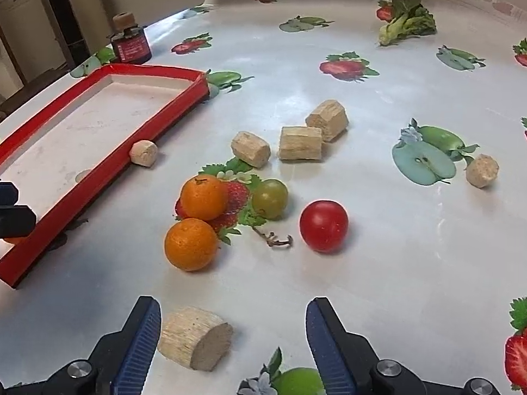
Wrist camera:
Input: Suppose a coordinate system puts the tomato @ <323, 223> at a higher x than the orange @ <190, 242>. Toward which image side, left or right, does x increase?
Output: Right.
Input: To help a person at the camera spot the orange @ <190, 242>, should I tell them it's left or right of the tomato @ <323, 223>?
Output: Left.
